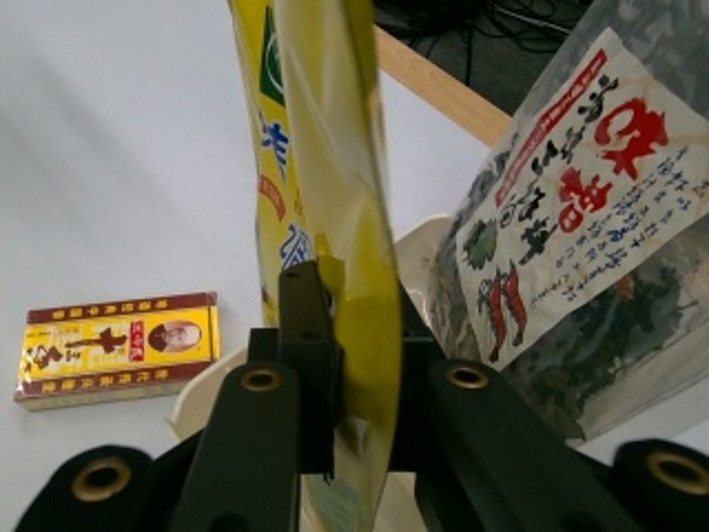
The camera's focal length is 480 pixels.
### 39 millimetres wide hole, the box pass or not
Nope.

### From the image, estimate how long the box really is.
Roughly 117 millimetres.

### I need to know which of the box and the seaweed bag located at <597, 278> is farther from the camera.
The box.

